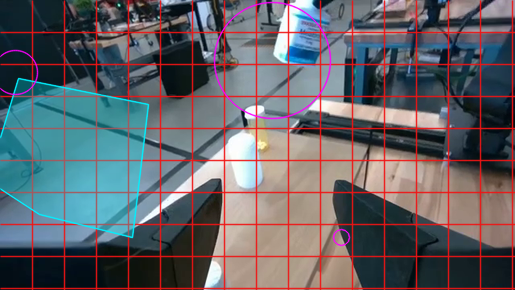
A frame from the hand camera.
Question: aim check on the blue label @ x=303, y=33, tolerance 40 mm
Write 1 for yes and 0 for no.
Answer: 0

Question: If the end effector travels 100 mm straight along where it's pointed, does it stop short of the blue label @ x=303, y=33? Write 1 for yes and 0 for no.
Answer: 1

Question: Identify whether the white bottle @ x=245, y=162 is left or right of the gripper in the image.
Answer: left

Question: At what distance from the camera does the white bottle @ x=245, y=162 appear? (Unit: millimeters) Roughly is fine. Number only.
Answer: 295

